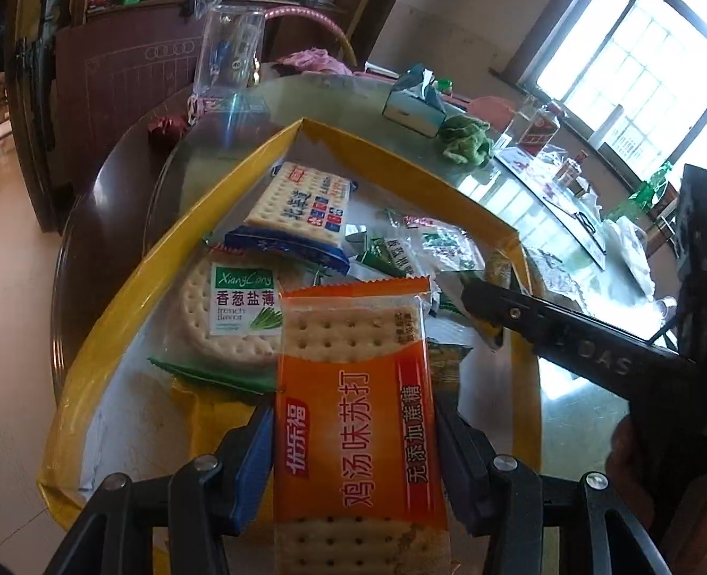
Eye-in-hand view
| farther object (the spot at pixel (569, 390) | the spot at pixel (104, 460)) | spot at pixel (569, 390) |
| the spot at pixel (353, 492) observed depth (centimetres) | 9 |
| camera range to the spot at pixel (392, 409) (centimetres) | 10 |
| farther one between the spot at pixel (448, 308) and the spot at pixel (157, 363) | spot at pixel (448, 308) |
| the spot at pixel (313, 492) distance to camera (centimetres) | 9 |
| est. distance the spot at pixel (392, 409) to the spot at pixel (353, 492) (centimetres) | 3 |
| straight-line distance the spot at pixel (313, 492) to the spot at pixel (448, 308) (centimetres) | 15 |
